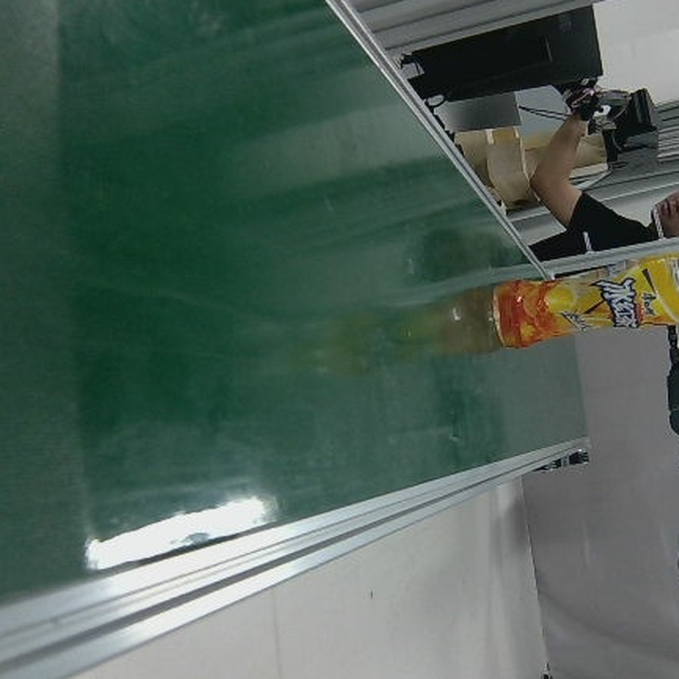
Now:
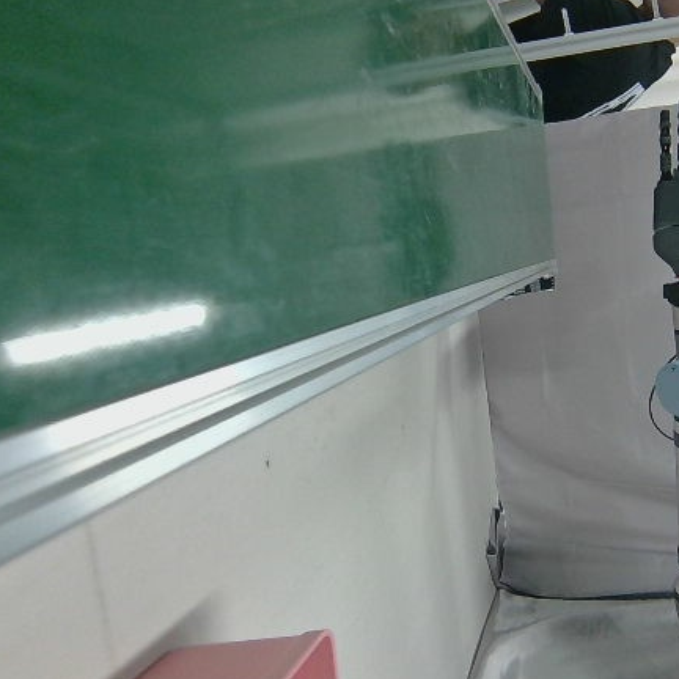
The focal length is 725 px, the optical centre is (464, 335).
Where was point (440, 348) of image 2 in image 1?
[492, 515]
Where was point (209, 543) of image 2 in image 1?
[336, 647]
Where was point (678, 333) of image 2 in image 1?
out of view
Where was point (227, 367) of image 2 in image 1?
[427, 482]
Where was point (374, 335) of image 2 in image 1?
[475, 478]
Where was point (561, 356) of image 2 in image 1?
[599, 524]
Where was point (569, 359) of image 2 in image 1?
[606, 527]
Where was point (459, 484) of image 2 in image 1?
[511, 643]
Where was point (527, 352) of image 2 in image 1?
[568, 521]
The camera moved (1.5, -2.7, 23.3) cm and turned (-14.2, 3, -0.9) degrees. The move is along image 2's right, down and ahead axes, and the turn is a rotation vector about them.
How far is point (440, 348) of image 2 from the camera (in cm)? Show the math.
Match in image 1: (492, 515)
Lens distortion: small
Corrected for the turn = (492, 515) rotated by (14.2, -3, 0.9) degrees = (452, 332)
Shift in y = 332 - 348 = -16 px
Pixels from centre = 332 - 335 = -3 px
Depth = (focal length * move down - pixels from centre * move ahead) / shift = (725 * (-2.7) - (-3) * 23.3) / (-16) = (-1957.5 - (-69.9)) / (-16) = -1887.6 / (-16) = 118.0 cm
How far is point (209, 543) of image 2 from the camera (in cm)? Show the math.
Match in image 1: (336, 647)
Lens distortion: small
Corrected for the turn = (336, 647) rotated by (14.2, -3, 0.9) degrees = (303, 451)
Shift in x = 303 - 209 = 94 px
Pixels from centre = 303 - 464 = -161 px
Depth = (focal length * move right - pixels from centre * move ahead) / shift = (725 * 1.5 - (-161) * 23.3) / 94 = (1087.5 - (-3751.3)) / 94 = 4838.8 / 94 = 51.5 cm
